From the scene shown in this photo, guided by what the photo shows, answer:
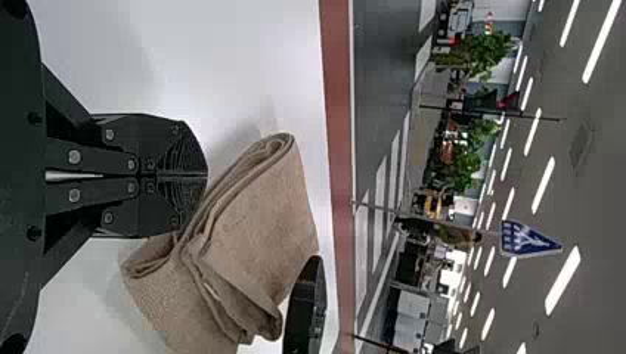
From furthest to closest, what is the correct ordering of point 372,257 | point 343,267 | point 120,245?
point 372,257, point 343,267, point 120,245

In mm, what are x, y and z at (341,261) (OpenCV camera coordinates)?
(355, 1071, 3969)

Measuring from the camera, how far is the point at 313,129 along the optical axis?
0.49 meters

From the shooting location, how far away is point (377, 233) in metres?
5.42

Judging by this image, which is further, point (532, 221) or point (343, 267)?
point (532, 221)

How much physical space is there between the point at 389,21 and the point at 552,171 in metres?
4.19

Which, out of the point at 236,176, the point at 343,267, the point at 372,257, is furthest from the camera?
the point at 372,257

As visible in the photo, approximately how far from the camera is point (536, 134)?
7.23m

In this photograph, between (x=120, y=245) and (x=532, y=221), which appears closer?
(x=120, y=245)

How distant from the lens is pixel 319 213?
1.921ft

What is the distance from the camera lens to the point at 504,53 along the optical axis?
7841mm

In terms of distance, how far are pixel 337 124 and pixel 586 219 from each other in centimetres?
356.9

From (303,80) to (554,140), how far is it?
711.4 centimetres

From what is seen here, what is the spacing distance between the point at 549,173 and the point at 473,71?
3214mm

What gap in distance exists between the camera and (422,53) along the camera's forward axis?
6542 millimetres

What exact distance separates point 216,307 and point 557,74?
8338 millimetres

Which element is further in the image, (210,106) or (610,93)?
(610,93)

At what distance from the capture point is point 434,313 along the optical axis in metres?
8.66

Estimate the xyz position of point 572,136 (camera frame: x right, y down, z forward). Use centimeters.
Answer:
(416.5, -63.2, 509.0)

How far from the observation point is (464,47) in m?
7.82

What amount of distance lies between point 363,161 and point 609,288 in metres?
2.87

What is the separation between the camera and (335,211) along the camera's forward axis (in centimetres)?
347.3

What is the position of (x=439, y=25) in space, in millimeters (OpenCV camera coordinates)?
(3181, -3790, 8016)
